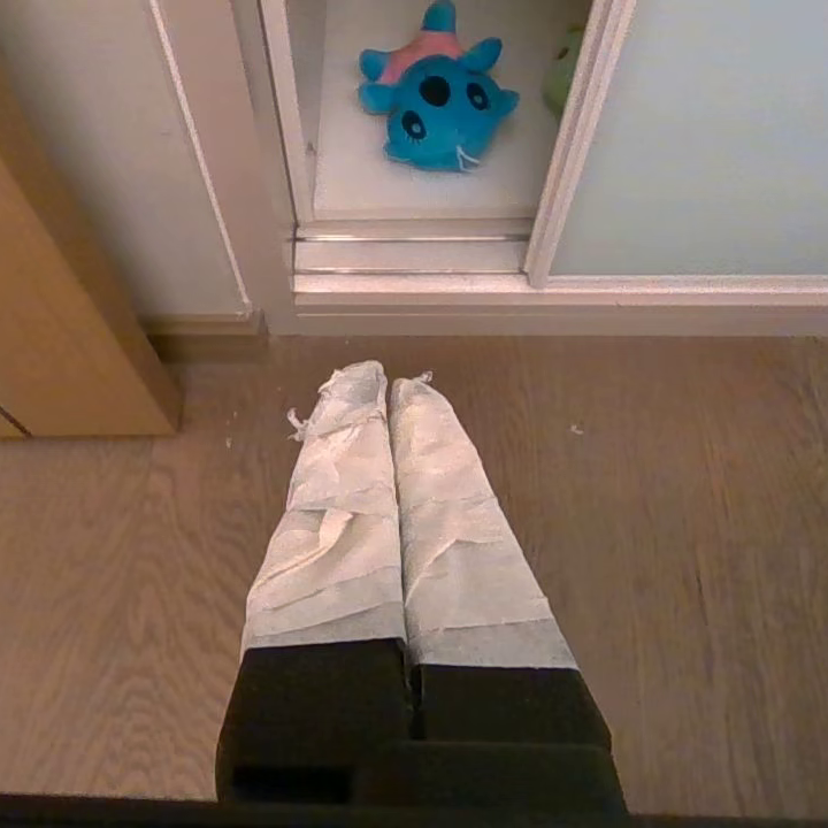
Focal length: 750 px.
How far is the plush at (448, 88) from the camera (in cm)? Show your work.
Real size ~ 15.7 cm
Opposite edges: (388, 131), (501, 51)
Size in the image = sqrt((501 - 388)**2 + (131 - 51)**2) = 138 px
Distance from the camera = focal length * real size / size in the image = 750 * 15.7 / 138 = 85.3 cm
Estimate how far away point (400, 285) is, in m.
0.80
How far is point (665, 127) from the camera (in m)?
0.59
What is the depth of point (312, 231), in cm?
83.5
